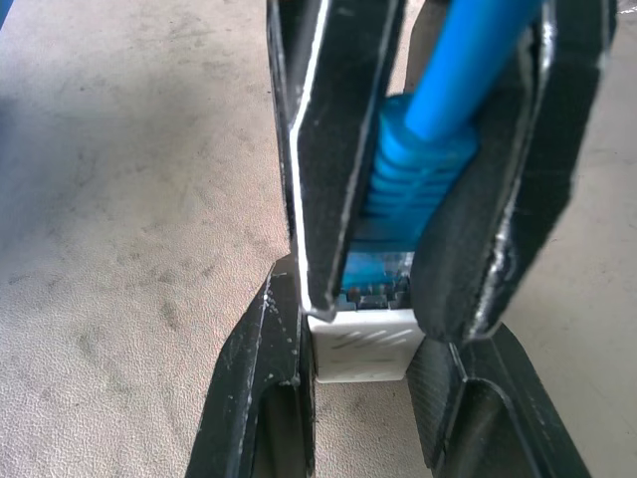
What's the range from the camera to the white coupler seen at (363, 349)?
0.079 m
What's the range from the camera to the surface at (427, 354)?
0.076 m
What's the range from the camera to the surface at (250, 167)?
0.126 m
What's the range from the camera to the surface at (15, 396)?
0.090 m
